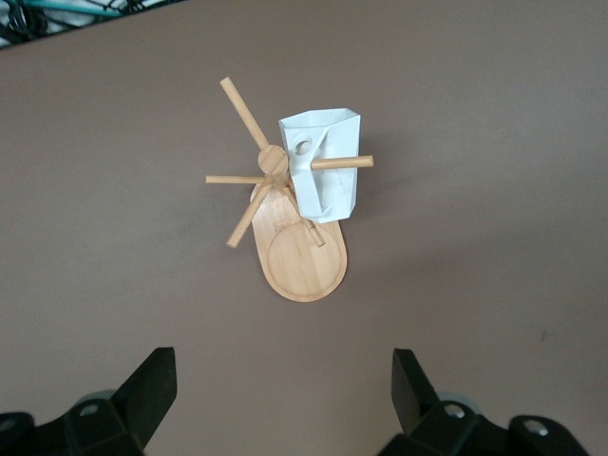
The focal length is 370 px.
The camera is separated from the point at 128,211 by 596 millimetres.
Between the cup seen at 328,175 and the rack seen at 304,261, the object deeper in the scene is the rack.
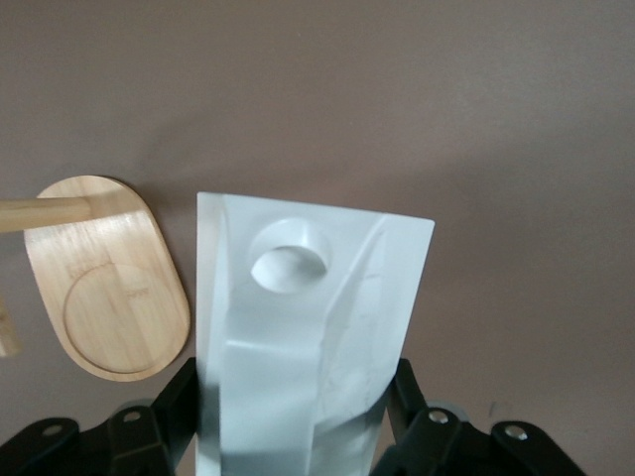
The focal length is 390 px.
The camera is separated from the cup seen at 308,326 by 127 millimetres.
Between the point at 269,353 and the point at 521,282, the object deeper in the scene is the point at 521,282.
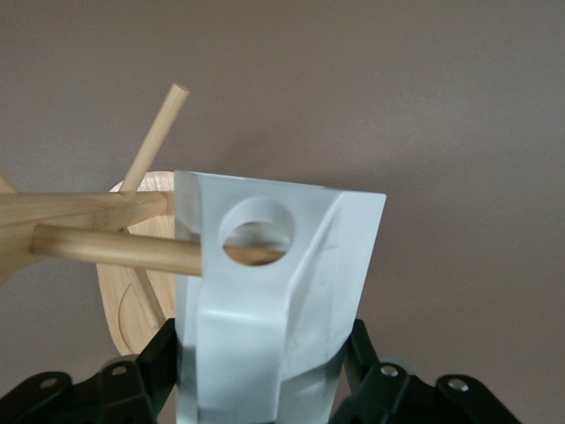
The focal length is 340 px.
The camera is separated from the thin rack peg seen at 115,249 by 99 millimetres.
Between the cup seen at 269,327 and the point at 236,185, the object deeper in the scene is the point at 236,185.
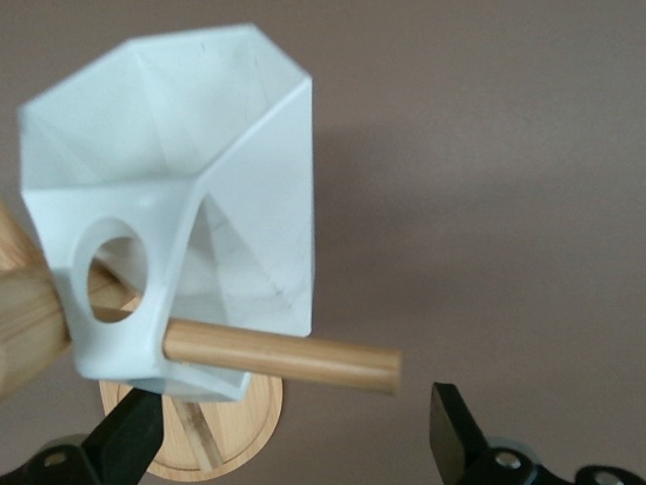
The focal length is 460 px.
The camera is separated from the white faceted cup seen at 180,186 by 104 millimetres.
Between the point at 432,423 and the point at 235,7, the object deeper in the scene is the point at 235,7.
